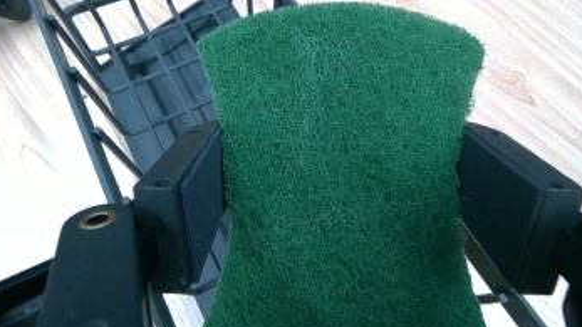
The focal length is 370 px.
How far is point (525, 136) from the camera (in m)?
0.252
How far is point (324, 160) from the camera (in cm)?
8.5
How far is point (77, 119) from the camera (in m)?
0.118
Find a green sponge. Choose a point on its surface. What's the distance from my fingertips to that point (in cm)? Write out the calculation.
Where the fingertips would meet: at (338, 155), depth ≈ 11.2 cm
Green sponge: at (342, 77), depth ≈ 8.7 cm
Forward = object depth - fingertip depth = 8.7 - 11.2 = -2.5 cm
Right of the fingertips ≈ -0.1 cm
Down from the fingertips ≈ -2.0 cm
Total distance = √(forward² + right² + down²) = √((-2.5)² + (-0.1)² + (-2.0)²) = 3.2 cm
